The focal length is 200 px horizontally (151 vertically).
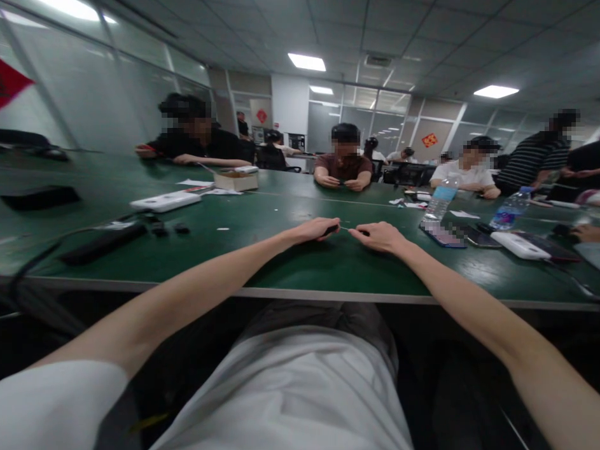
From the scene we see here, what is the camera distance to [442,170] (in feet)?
4.302

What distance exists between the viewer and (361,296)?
0.928 feet

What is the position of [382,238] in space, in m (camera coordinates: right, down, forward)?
(0.164, 0.035, 0.370)

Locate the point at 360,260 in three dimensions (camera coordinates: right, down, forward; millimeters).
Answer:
(119, 94, 380)

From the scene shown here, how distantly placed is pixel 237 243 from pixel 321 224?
19.2 centimetres

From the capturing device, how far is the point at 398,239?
1.195ft

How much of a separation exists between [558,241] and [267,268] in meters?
0.875

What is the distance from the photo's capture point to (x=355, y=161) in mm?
1332

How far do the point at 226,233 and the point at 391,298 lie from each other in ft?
1.298

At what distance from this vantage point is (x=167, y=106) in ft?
4.268

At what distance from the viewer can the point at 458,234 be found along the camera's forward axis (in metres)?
0.471

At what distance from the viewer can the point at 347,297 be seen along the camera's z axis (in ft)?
0.942

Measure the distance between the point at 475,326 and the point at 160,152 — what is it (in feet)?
5.386

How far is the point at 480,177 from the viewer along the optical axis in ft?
4.233

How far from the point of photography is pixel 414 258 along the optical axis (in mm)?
314

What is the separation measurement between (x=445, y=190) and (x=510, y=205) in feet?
0.882

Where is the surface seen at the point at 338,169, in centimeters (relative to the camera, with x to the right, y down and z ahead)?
(27.3, -52.5, 139.0)
